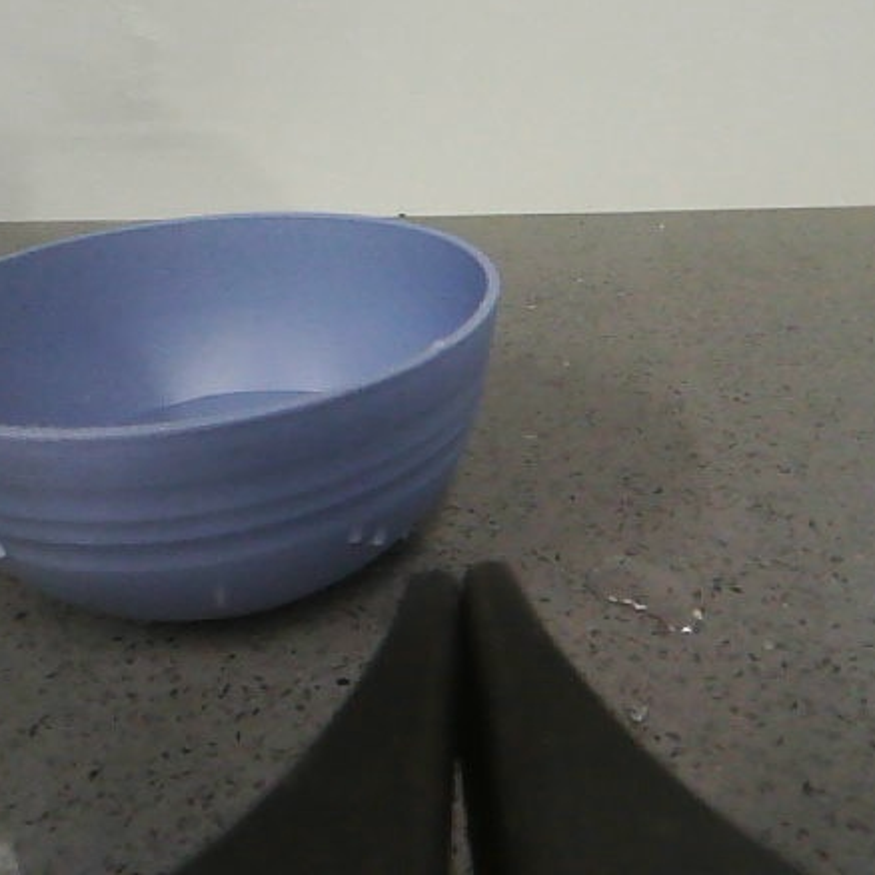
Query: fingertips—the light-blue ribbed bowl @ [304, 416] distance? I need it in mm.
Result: 77
